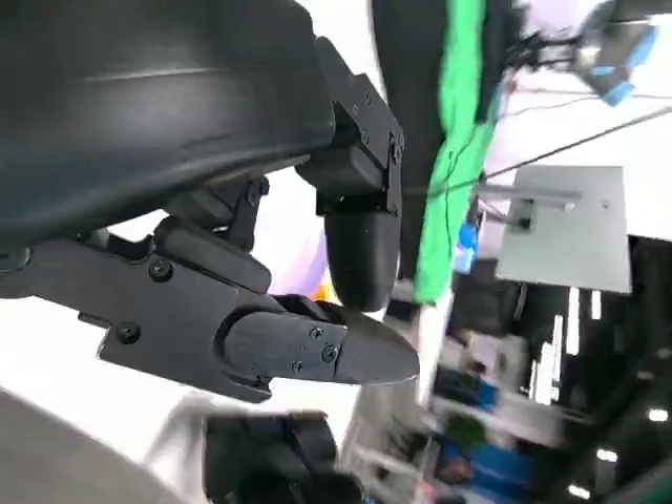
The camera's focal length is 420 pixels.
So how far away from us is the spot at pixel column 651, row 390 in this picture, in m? Somewhere near 2.99m.
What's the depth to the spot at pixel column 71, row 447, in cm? About 90cm from the camera.
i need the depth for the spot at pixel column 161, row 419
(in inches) Depth: 11in.
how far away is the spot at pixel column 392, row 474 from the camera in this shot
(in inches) Close to 123in.
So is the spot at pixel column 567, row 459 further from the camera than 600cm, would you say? no
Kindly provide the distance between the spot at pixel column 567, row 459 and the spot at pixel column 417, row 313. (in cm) Straight line: 382cm.
